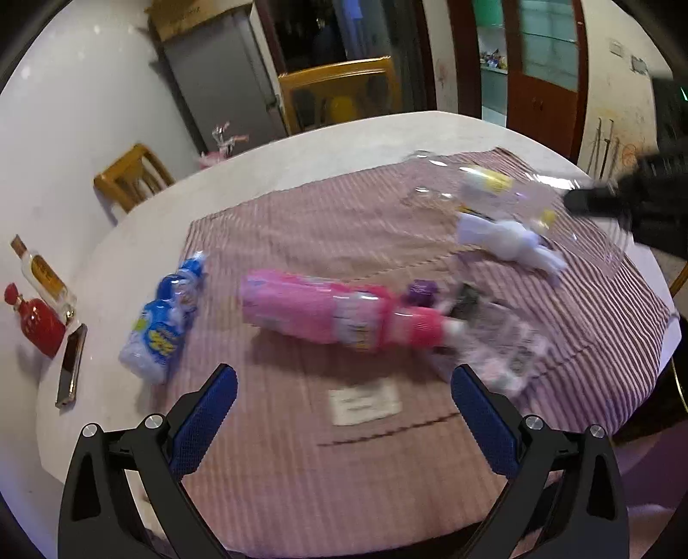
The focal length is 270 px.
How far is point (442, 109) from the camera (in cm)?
222.4
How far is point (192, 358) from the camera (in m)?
0.238
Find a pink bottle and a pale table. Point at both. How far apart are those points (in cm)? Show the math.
Pink bottle: pixel (327, 316), depth ≈ 19.0 cm
Pale table: pixel (142, 232), depth ≈ 49.0 cm
Difference across the image ≈ 49.4 cm
Depth difference = 49.0 - 19.0 = 30.0 cm
Total distance = √(difference across the image² + depth difference²) = √(49.4² + 30.0²) = 57.8 cm
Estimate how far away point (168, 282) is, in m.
0.250
